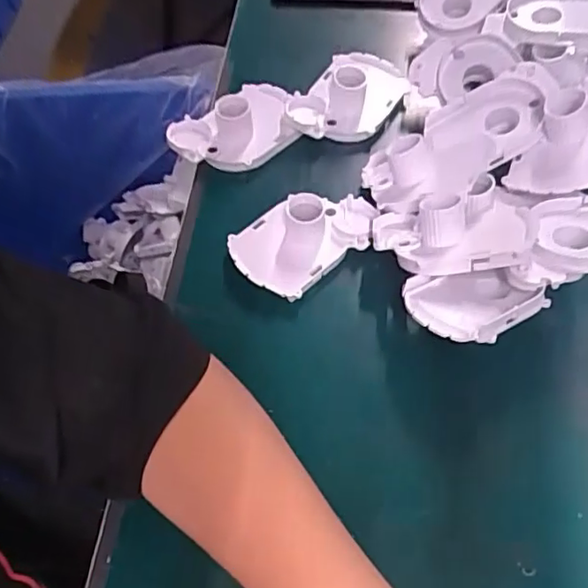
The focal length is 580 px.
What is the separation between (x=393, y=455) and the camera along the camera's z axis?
13.40 inches

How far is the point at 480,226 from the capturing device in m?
0.38

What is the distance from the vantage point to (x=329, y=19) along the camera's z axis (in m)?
0.58

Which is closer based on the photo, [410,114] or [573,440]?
[573,440]

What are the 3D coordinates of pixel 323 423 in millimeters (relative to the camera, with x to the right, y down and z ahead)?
(18, 82, 353)

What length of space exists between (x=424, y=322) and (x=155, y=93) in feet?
1.79

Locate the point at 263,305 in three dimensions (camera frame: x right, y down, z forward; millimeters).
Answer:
(-21, 10, 404)

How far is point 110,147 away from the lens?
2.590 ft

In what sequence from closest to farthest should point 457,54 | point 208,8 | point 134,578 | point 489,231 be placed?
1. point 134,578
2. point 489,231
3. point 457,54
4. point 208,8

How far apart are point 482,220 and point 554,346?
0.305ft

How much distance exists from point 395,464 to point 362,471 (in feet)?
0.07

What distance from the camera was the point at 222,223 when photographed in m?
0.53

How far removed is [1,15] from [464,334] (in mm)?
1722

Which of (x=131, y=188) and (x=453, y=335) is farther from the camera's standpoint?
(x=131, y=188)

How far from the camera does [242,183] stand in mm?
504

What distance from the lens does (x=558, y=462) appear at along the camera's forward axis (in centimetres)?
33.1

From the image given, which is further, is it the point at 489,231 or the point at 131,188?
the point at 131,188

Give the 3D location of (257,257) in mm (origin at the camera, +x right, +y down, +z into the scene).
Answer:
(-25, -23, 417)

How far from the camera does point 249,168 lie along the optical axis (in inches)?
19.02

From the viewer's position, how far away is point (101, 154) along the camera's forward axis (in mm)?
792

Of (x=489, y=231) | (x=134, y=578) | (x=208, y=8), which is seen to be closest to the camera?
(x=134, y=578)

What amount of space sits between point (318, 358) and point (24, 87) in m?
0.57

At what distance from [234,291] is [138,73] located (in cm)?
46.1
